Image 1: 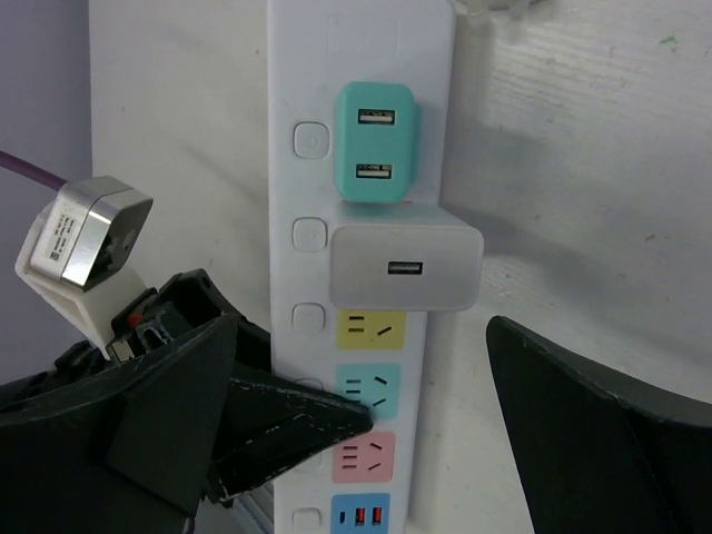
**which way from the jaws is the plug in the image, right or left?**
left

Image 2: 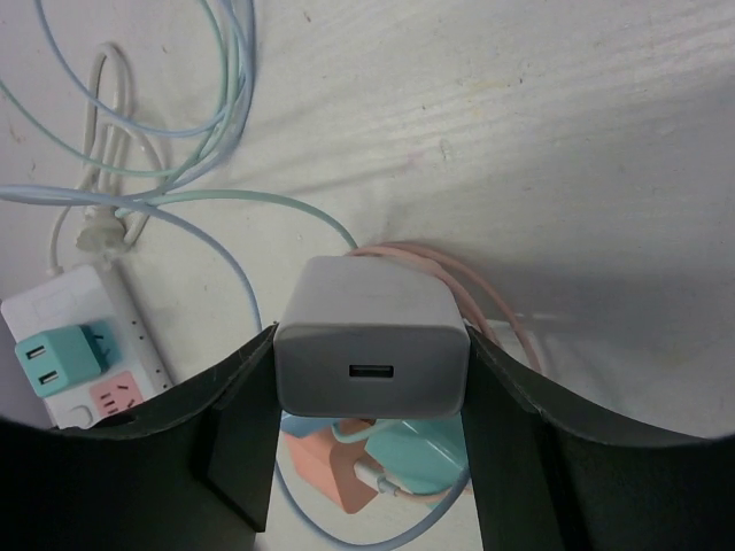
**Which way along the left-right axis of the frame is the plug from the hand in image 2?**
left

